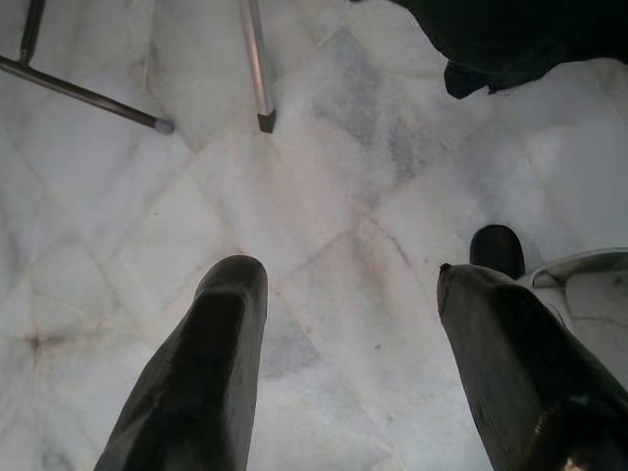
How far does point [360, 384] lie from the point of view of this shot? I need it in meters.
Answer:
Depth: 0.633 meters.
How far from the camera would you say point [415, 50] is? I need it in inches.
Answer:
Roughly 24.2 inches from the viewpoint.
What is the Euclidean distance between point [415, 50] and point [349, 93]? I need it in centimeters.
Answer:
roughly 11.9 centimeters
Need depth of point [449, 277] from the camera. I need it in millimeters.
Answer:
I'd estimate 99 millimeters.
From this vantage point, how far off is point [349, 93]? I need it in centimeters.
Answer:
Its depth is about 64.0 centimeters.
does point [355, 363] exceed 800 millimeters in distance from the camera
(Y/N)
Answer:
N
